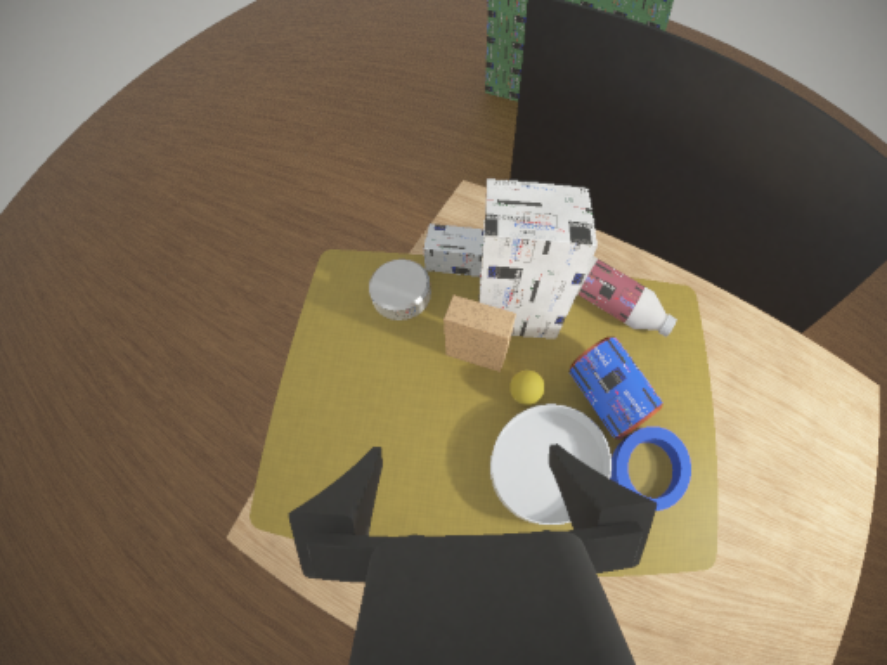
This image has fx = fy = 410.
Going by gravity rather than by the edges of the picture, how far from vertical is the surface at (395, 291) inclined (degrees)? 90°.
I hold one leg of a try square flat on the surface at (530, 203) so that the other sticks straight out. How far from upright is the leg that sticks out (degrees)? 0°.
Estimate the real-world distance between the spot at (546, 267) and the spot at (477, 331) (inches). 4 inches.
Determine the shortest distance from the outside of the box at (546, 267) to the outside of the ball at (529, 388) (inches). 2 inches.
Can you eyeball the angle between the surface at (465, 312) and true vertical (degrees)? 90°.
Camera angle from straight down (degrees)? 27°.
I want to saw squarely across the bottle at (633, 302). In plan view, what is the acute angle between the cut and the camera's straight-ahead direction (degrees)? 37°.
